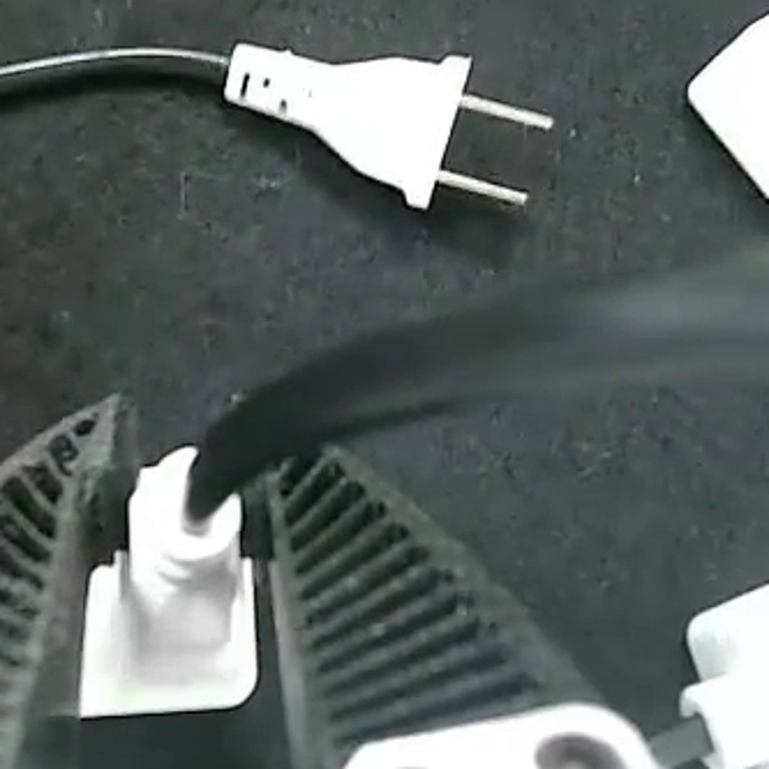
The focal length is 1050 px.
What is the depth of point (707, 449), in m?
0.169
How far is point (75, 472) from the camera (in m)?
0.115
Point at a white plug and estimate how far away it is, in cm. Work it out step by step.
Location: (382, 112)
Edges: (385, 181), (391, 59)
Span in pixels = √((391 − 385)² + (181 − 59)²) = 122 px
True span ≈ 1.9 cm
Depth = focal length × true span ÷ span in pixels = 1050 × 1.9 ÷ 122 = 16.4 cm
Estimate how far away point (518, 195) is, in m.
0.171
